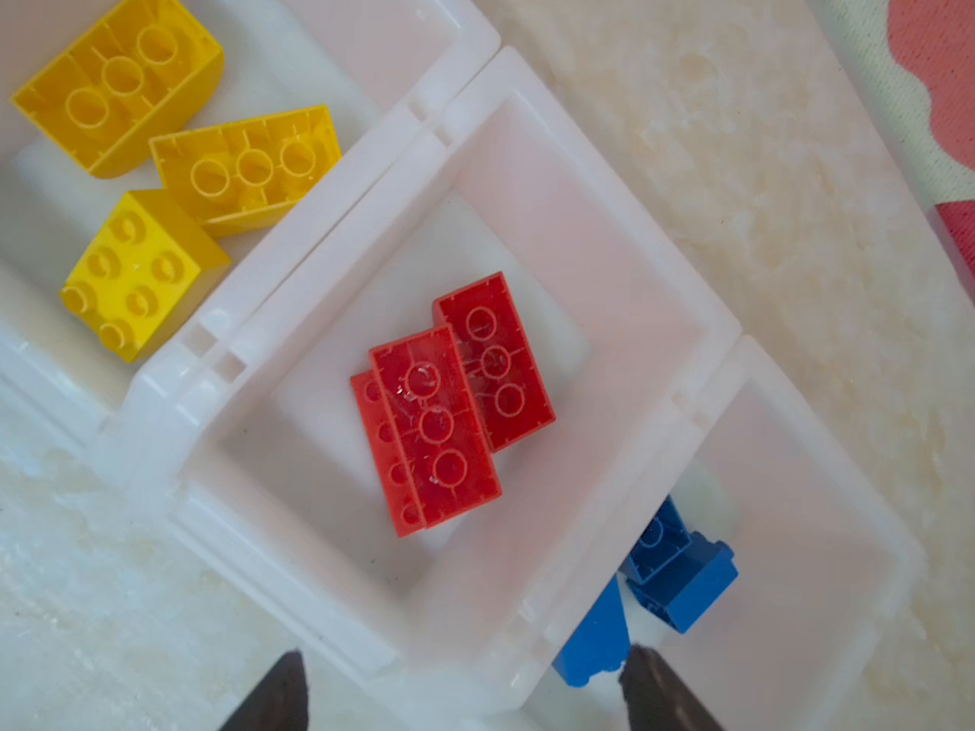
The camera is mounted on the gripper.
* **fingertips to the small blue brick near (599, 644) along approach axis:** 8.4cm
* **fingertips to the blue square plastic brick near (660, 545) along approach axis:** 11.9cm
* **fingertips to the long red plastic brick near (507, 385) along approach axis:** 13.1cm
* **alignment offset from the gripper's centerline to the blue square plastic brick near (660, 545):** 9.3cm right, 8.0cm down
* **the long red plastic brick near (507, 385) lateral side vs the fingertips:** right
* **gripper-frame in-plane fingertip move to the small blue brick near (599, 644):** 5.8cm right, 9.7cm down
